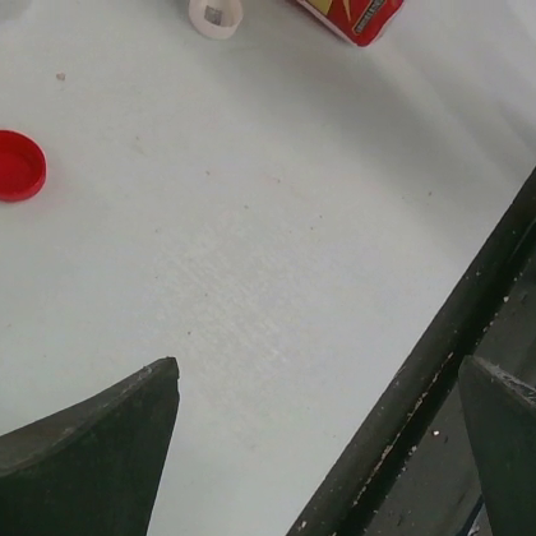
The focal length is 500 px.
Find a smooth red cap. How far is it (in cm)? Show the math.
Pixel: (4, 162)
Opposite edges: (5, 130), (5, 201)
Size in the image = 201 - 130 = 71 px
Real size ~ 3.3 cm
Distance from the camera = focal length * real size / size in the image = 500 * 3.3 / 71 = 23.2 cm
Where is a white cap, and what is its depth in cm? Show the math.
Pixel: (208, 19)
Opposite edges: (190, 19), (241, 19)
Size in the image = 241 - 190 = 51 px
Real size ~ 3.1 cm
Distance from the camera = focal length * real size / size in the image = 500 * 3.1 / 51 = 30.4 cm
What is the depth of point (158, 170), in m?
0.267
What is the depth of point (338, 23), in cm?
32.8
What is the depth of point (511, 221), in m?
0.388
